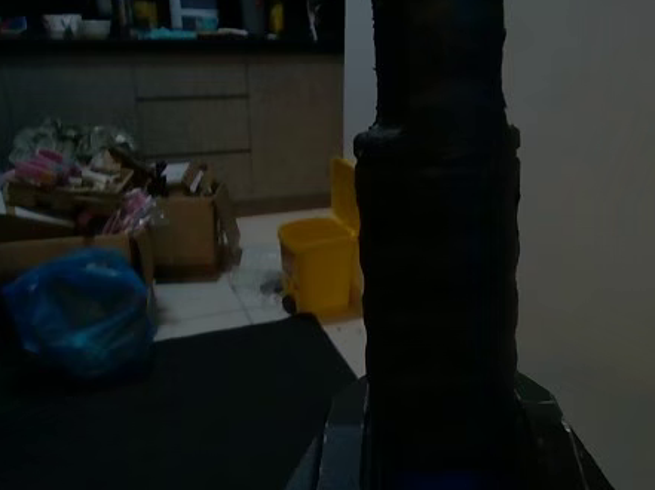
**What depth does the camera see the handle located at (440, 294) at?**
About 7.7 cm.

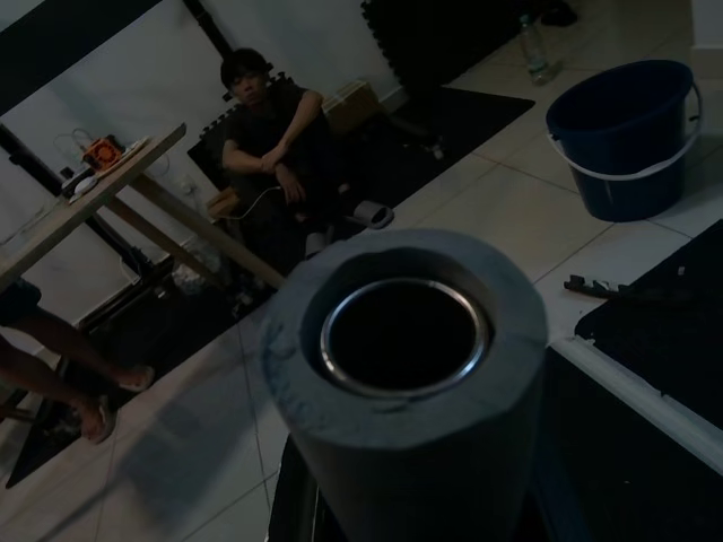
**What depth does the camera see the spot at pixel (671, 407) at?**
About 81.0 cm.

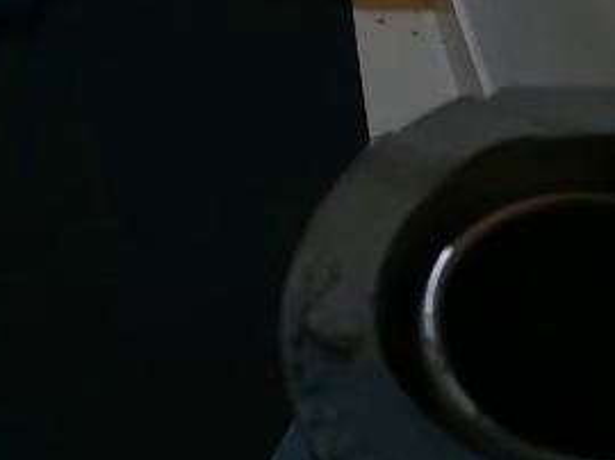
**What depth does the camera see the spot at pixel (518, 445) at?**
About 7.8 cm.

